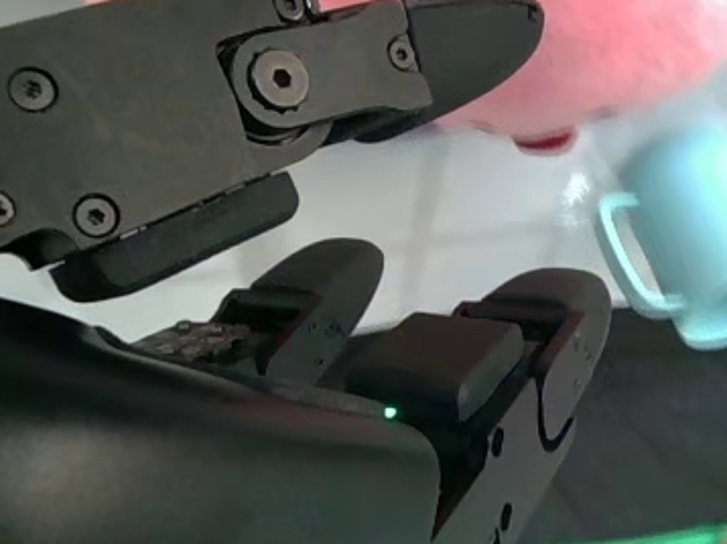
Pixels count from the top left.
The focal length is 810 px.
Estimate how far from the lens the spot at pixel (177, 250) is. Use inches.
4in

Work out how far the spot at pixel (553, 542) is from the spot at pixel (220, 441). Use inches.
31in

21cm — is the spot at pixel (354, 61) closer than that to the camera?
yes

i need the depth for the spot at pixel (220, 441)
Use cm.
7cm

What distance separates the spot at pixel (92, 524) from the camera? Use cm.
6cm

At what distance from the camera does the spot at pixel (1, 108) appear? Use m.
0.07m

